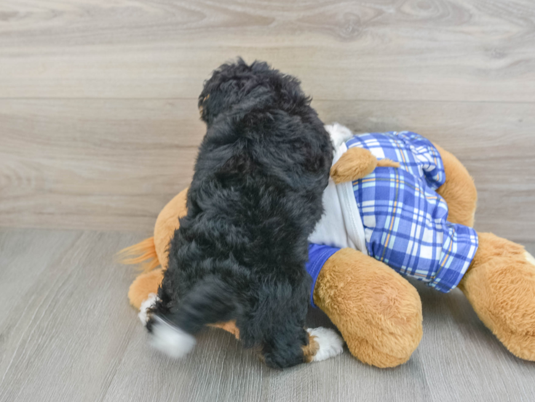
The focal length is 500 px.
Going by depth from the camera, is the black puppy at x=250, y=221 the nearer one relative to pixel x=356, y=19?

yes

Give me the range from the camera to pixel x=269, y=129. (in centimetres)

51.3 cm

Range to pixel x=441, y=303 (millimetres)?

665 mm

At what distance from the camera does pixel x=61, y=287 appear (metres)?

0.722 m

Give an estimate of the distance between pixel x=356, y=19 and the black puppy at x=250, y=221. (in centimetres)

35.5 cm

